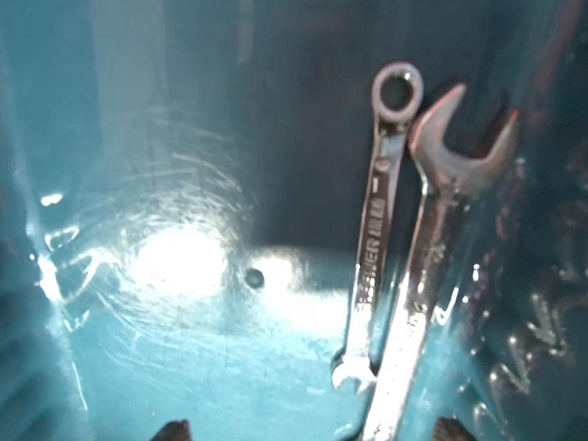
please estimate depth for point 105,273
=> 4.4 inches
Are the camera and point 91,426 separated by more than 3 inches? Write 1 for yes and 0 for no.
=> 1
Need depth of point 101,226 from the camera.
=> 4.2 inches
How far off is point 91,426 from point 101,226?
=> 3.1 inches
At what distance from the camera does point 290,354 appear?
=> 4.7 inches
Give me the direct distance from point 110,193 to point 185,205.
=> 0.8 inches
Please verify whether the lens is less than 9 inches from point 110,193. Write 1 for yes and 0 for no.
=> 1
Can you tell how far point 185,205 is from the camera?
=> 4.1 inches
